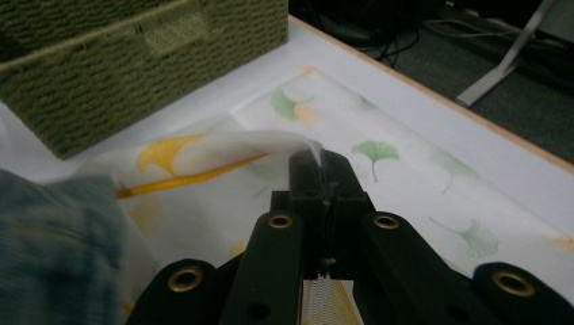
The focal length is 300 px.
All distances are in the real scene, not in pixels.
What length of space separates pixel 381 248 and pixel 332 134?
315mm

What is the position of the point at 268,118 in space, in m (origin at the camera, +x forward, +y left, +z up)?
(0.390, 0.023, 0.058)

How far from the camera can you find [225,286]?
62 mm

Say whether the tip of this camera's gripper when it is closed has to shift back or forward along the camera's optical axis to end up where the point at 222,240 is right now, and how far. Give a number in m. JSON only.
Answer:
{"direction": "forward", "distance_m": 0.146}

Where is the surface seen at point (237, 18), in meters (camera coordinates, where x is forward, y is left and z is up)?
(0.410, 0.068, 0.201)

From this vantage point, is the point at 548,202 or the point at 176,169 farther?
the point at 548,202

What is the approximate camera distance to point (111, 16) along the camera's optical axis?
0.52 m

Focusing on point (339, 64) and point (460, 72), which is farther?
point (460, 72)

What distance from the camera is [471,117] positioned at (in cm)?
39.5

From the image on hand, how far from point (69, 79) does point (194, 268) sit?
33.8 cm

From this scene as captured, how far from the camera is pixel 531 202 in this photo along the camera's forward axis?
0.31 m

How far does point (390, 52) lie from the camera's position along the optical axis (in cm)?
164.7

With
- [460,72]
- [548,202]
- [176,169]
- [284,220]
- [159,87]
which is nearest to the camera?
[284,220]

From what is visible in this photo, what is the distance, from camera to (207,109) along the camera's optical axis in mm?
402

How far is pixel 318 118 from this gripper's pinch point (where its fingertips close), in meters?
0.29

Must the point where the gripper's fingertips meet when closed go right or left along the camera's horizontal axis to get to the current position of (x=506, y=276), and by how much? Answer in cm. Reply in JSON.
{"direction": "right", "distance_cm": 3.4}

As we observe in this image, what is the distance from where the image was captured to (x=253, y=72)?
45.3cm

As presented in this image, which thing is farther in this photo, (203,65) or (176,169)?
(203,65)

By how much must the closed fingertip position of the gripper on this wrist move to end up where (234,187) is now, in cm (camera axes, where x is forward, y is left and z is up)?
(17.2, 5.9, -1.8)

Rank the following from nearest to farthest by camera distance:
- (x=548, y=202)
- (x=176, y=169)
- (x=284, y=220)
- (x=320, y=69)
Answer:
1. (x=284, y=220)
2. (x=176, y=169)
3. (x=548, y=202)
4. (x=320, y=69)

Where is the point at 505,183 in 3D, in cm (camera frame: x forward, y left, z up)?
(32.8, -24.6, -2.4)

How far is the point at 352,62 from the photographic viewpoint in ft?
1.53

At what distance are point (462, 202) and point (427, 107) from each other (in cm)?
15.0

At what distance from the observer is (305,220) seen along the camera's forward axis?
0.08 metres

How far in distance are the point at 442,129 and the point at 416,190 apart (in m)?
0.11

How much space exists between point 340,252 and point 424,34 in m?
2.01

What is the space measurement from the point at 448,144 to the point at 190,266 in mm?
377
